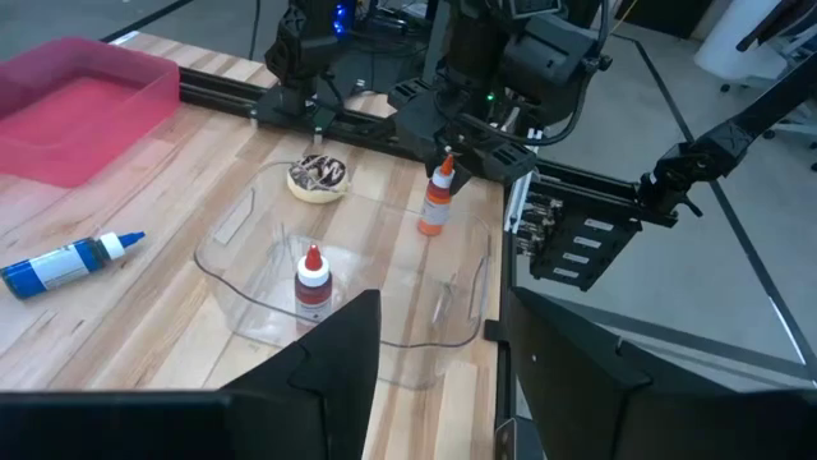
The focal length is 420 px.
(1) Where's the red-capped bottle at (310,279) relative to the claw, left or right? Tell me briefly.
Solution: The red-capped bottle at (310,279)? left.
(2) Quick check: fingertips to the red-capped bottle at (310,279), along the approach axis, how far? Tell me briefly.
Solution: Estimated 23.1 cm.
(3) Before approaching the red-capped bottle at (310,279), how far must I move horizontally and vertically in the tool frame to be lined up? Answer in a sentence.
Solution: Go 9.9 cm left and 10.6 cm down.
